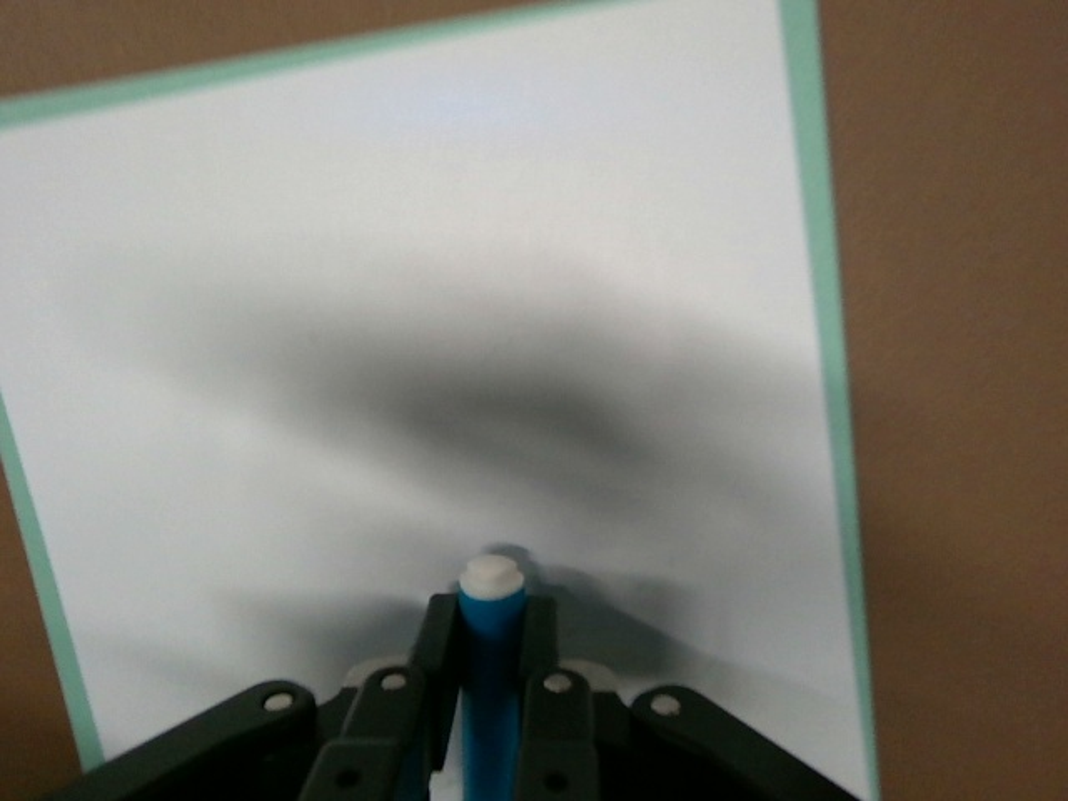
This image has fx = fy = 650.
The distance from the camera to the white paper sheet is 0.17 m.
